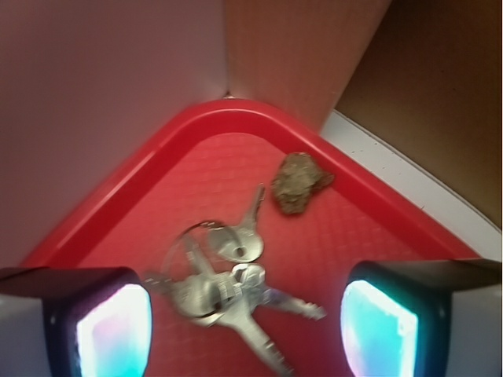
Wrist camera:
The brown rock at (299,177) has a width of 3.0 cm.
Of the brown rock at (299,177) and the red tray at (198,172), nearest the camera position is the brown rock.
